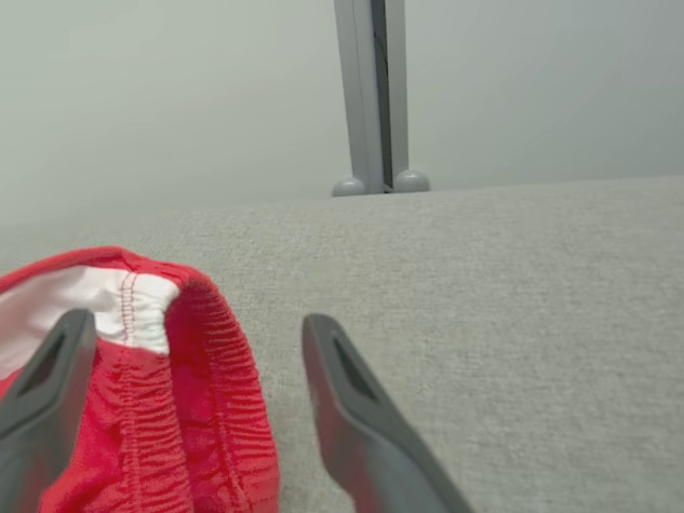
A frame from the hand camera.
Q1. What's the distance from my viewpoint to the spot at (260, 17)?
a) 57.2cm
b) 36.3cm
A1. a

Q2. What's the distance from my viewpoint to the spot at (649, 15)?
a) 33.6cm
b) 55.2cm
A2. b

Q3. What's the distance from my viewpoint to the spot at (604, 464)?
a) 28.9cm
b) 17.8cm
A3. b

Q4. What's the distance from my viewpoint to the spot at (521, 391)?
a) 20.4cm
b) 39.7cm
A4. a

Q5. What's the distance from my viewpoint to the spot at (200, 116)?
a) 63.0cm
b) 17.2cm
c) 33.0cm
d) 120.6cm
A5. a

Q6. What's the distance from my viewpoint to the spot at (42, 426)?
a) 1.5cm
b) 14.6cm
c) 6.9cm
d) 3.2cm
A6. c

